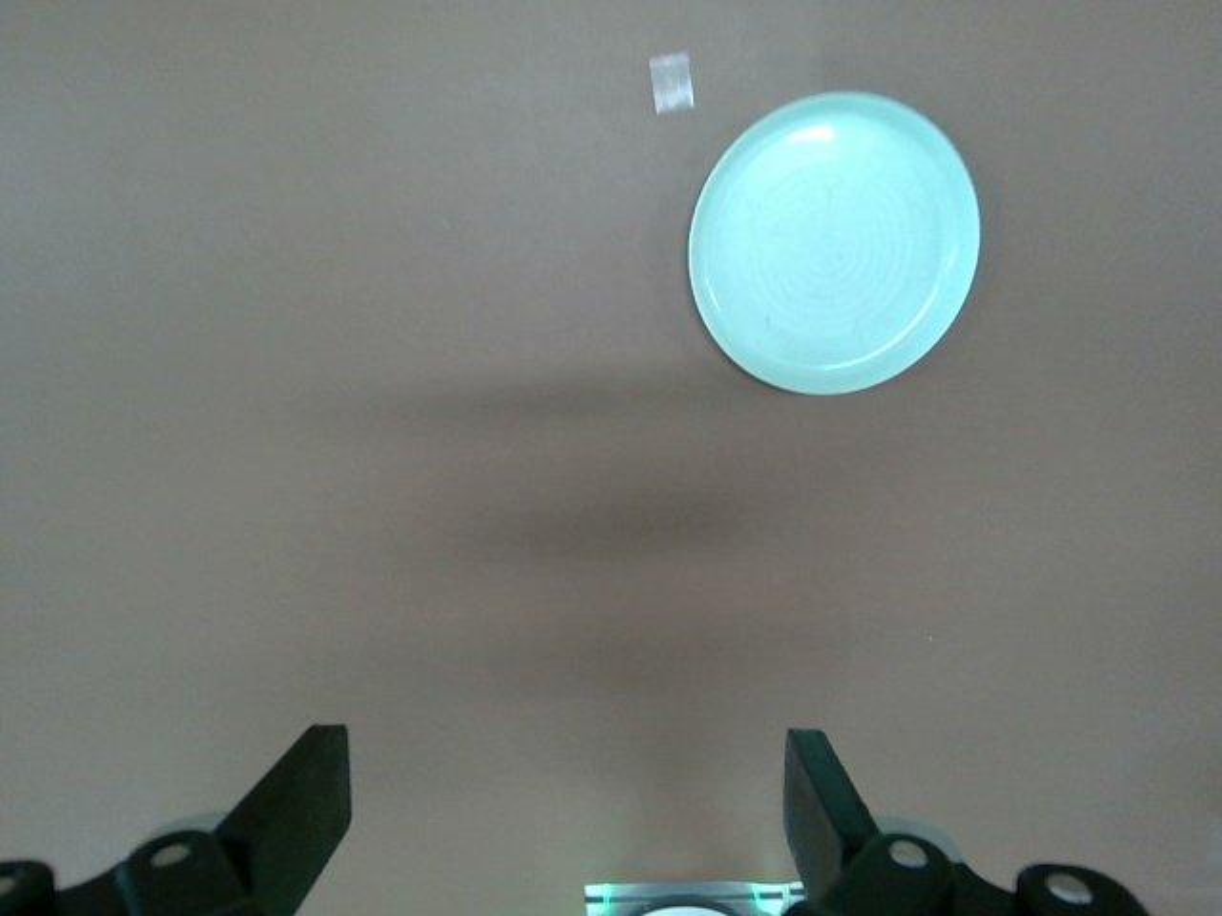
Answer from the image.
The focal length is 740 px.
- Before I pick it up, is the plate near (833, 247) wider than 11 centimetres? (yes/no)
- Yes.
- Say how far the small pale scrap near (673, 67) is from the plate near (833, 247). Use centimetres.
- 15.0 centimetres.
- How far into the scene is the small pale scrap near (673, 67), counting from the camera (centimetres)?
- 45.1 centimetres.
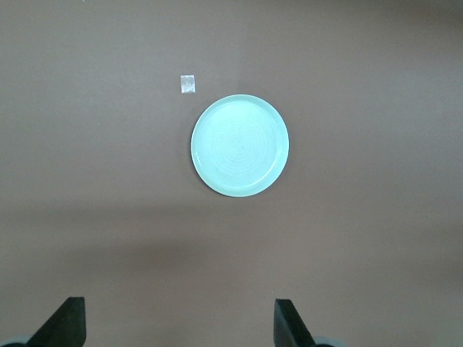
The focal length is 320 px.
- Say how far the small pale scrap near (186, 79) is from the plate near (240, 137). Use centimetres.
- 14.1 centimetres.
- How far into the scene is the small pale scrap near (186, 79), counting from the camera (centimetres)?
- 55.9 centimetres.
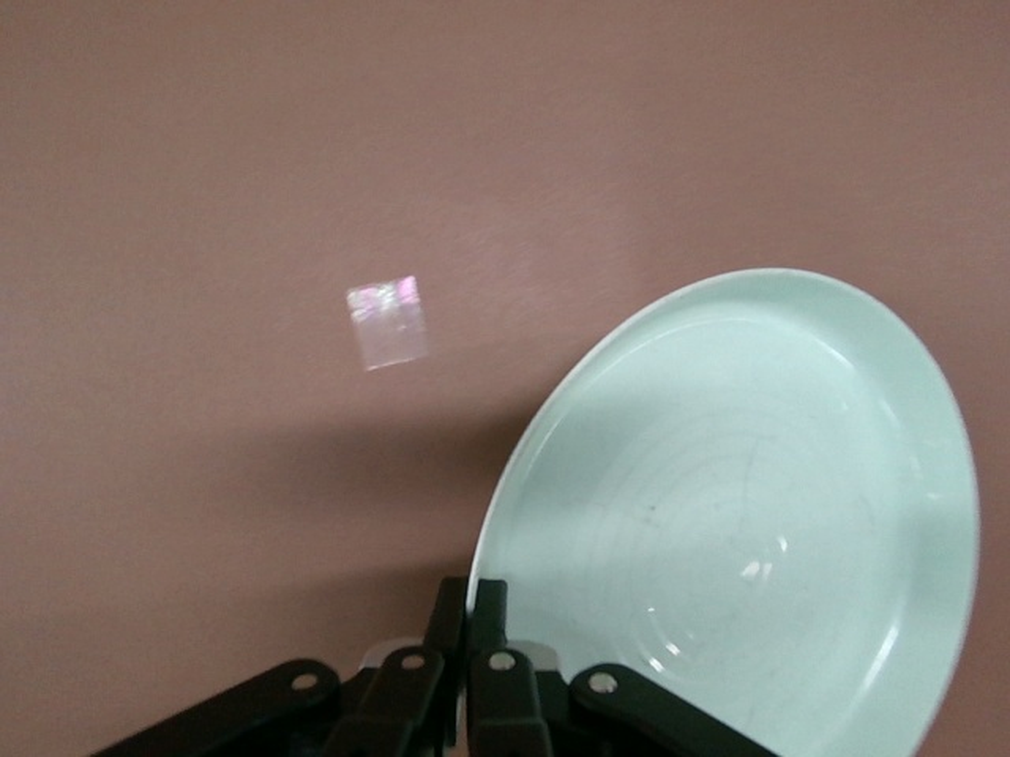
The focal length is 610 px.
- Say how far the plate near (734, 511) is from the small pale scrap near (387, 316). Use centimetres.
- 13.0 centimetres.
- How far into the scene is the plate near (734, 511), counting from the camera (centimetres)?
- 18.1 centimetres.
